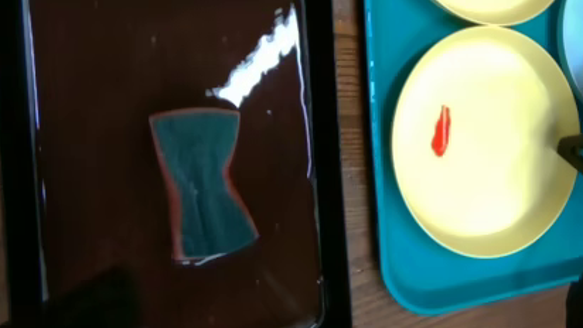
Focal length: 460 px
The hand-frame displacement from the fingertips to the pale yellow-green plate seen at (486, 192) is 11.2 cm to the right, 14.9 cm down and 25.6 cm forward.
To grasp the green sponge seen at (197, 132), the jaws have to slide left.
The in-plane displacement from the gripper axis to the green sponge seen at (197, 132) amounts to 9.6 cm to the left and 5.5 cm down.
